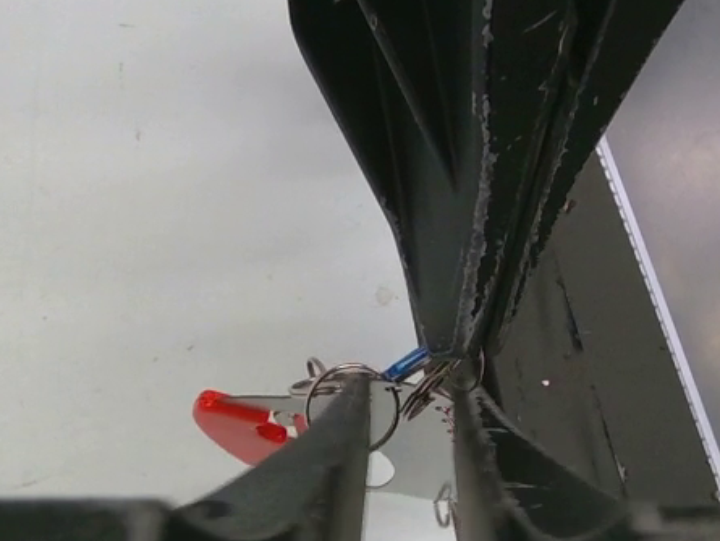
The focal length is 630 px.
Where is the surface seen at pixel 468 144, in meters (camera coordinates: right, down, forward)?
(0.017, -0.020, 0.101)

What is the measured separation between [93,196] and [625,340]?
0.358 meters

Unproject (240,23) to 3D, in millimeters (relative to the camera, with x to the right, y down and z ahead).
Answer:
(-91, -190, 510)

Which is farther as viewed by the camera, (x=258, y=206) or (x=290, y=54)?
(x=290, y=54)

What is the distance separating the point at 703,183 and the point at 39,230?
18.12 inches

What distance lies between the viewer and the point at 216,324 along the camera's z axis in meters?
0.391

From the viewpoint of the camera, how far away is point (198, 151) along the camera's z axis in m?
0.451

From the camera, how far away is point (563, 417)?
0.368 metres

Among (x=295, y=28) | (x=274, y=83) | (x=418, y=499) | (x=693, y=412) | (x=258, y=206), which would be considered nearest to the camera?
(x=295, y=28)

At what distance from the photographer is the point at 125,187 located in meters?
0.435

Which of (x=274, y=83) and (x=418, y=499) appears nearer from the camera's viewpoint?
(x=418, y=499)

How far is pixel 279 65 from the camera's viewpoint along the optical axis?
0.491m

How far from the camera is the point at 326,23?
12.9cm

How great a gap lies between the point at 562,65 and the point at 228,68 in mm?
430

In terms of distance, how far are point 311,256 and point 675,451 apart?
0.257m

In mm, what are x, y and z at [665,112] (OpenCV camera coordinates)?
(241, -125, 486)

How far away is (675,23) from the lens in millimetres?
532

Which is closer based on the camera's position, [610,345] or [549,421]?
[549,421]

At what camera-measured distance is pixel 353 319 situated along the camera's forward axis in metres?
0.397

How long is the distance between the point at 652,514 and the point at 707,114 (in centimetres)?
54.1

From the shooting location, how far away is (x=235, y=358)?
38.2 cm

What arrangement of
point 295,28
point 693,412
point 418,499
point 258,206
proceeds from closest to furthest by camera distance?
point 295,28 < point 418,499 < point 693,412 < point 258,206

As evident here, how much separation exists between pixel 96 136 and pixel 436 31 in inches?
15.68
